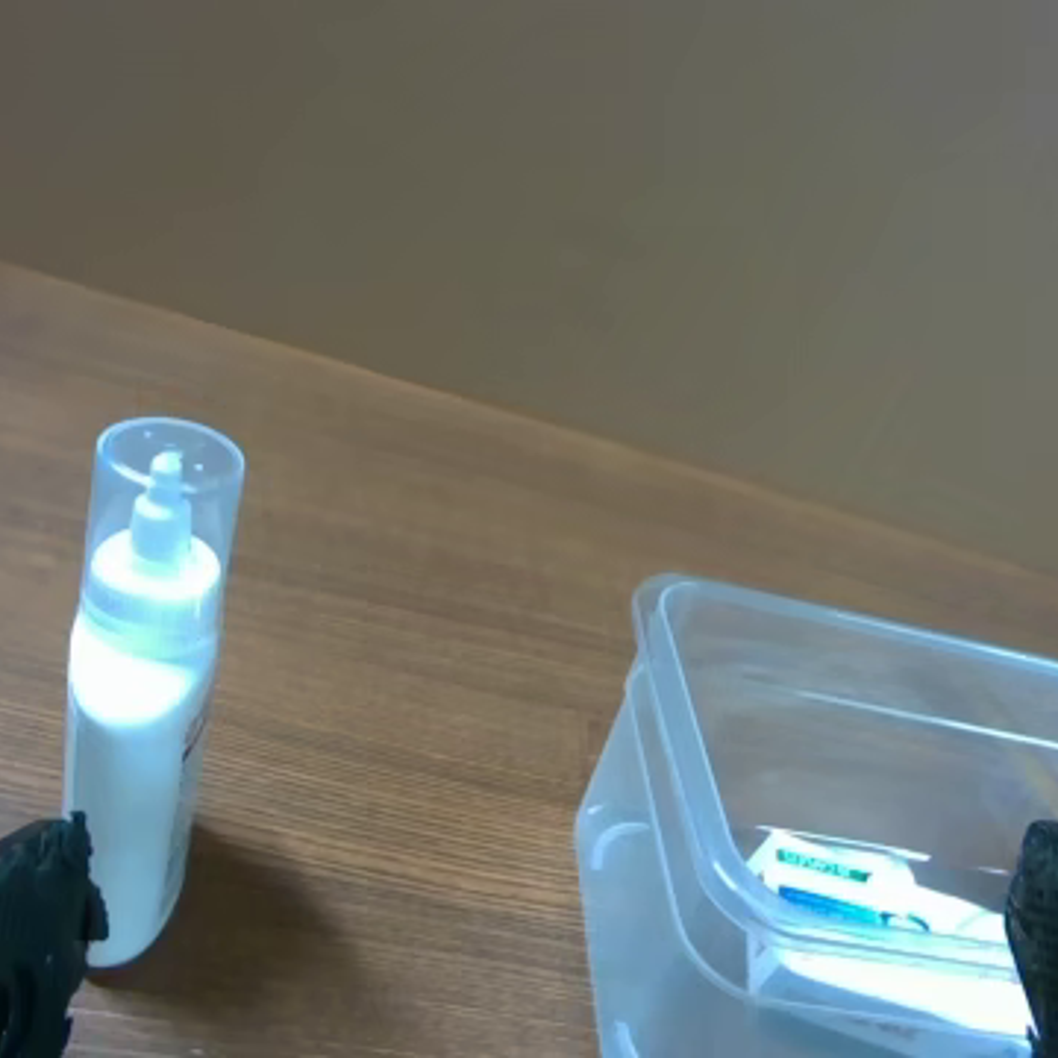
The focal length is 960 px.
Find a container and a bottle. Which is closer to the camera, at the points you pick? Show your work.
Container: at (886, 736), depth ≈ 34.3 cm
Bottle: at (166, 474), depth ≈ 20.0 cm
Comparison: 20.0 < 34.3
Closer to the camera: bottle
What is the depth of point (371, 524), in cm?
45.4
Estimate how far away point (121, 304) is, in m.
0.564
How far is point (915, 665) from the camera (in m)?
0.328
